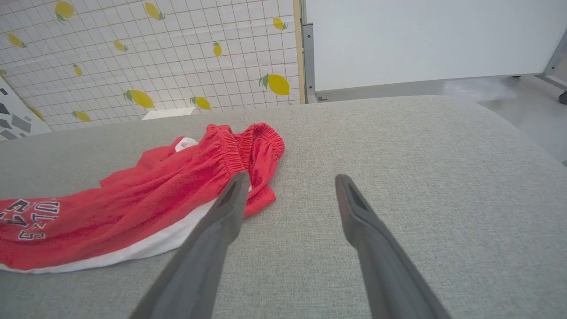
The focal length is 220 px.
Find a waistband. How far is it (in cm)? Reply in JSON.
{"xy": [230, 150], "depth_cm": 24.0}
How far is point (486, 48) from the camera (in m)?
0.918
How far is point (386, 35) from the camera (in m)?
0.900
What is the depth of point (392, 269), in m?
0.062
